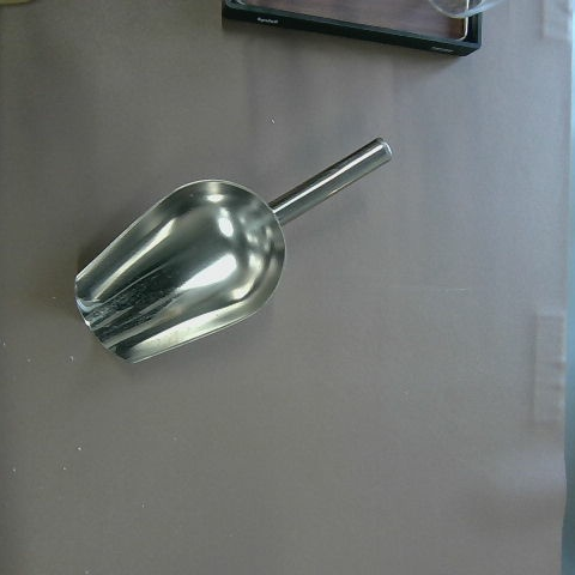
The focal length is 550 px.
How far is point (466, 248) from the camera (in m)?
0.472
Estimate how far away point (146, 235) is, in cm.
37.1
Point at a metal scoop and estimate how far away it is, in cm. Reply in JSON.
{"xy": [195, 264], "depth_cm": 38.4}
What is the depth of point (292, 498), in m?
0.429
